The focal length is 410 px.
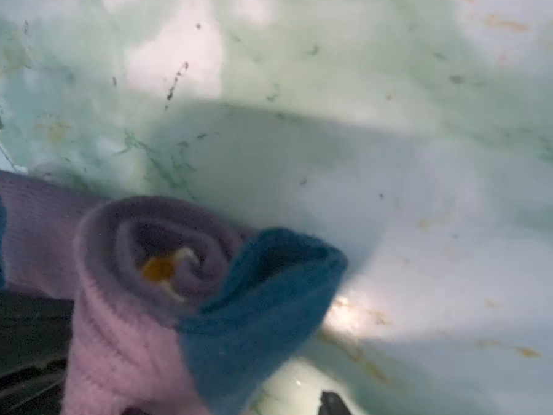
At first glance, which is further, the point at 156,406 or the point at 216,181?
the point at 216,181

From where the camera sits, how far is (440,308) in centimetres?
9.4

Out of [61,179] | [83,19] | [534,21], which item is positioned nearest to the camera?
[534,21]

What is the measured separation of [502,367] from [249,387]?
0.167 feet

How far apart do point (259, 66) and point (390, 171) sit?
3.9 cm

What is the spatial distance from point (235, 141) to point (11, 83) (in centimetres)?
10.7

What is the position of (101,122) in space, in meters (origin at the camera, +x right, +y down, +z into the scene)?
(-0.058, -0.027, 0.131)

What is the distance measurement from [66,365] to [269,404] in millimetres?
56

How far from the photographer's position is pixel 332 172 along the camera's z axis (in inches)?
3.87

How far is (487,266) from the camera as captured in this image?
8.8 cm

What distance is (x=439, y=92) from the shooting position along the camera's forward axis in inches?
3.34

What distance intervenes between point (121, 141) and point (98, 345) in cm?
6.7

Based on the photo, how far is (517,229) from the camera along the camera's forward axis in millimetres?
84

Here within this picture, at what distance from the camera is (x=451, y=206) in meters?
0.088

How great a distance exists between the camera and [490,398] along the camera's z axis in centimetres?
9.3

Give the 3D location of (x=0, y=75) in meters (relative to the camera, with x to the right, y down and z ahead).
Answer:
(-0.112, -0.050, 0.153)

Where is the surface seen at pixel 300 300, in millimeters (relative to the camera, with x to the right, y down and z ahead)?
(5, 18, 91)

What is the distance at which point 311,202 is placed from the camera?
0.102 m

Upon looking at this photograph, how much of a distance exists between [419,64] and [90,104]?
0.335 feet

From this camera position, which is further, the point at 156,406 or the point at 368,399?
the point at 368,399

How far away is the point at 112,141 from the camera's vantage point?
0.130 metres

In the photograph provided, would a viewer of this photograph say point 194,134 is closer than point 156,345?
No

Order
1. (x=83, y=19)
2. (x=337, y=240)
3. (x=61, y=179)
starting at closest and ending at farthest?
(x=337, y=240) → (x=83, y=19) → (x=61, y=179)
